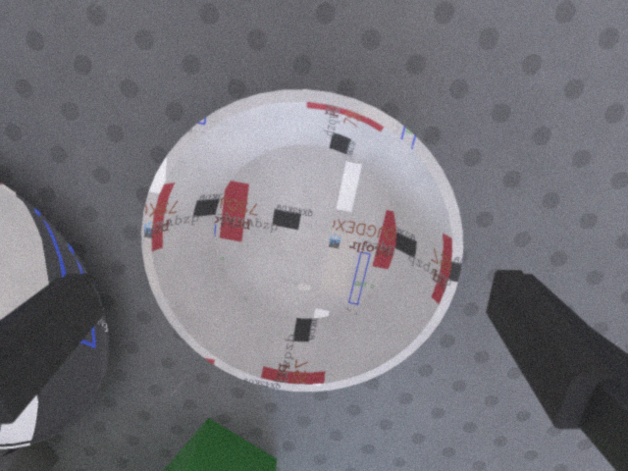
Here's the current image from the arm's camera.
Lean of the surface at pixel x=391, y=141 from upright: 24°
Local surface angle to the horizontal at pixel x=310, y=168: 0°
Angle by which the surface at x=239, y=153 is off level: 55°
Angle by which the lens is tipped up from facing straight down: 18°
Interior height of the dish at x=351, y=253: 23 millimetres
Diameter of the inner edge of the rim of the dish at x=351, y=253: 98 millimetres
